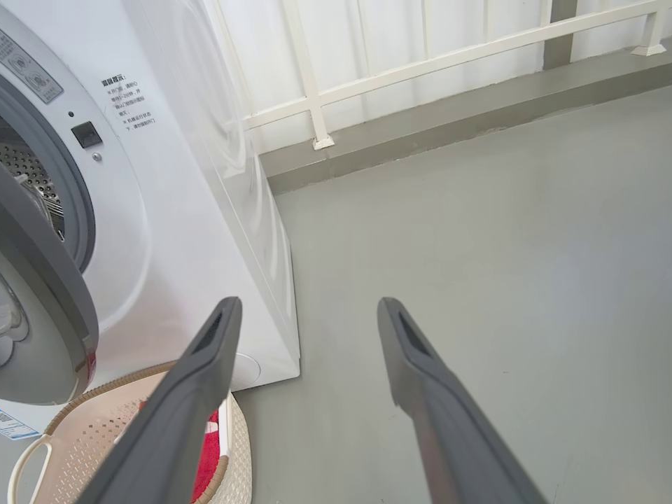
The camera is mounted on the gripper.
### How far is the white washing machine at (186, 211) away from the basket at (81, 435)?
39.3 centimetres

### Pick the nearer of the white washing machine at (186, 211) and the small blue label at (1, 421).
The white washing machine

### what is distance of the white railing at (446, 64) to the camera
112.5 centimetres

